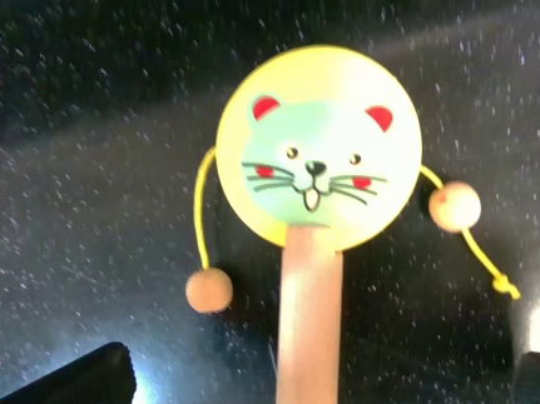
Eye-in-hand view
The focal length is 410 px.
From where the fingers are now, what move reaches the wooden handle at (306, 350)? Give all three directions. Using the gripper's own axes, the move from the fingertips to the wooden handle at (306, 350) is 0.4 cm to the left, 0.4 cm up and 0.3 cm back.
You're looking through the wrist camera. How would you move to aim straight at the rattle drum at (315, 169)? Aiming the tool tip at the rattle drum at (315, 169) without moving forward requires 0.3 cm to the left and 4.1 cm up.
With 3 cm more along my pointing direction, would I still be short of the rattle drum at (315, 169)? No
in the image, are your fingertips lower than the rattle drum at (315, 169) Yes.
